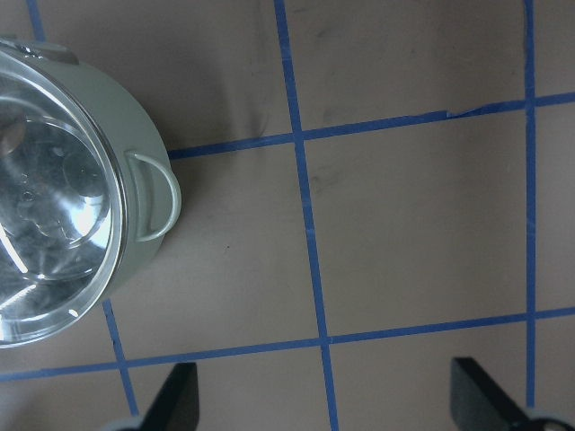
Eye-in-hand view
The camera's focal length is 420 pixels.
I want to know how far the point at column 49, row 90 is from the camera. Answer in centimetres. around 30 cm
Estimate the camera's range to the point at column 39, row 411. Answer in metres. around 0.52 m
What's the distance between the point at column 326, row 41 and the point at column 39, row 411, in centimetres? around 55 cm
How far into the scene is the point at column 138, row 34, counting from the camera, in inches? around 16 in
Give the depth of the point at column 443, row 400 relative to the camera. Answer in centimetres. around 50 cm
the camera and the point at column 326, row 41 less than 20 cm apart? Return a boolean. false
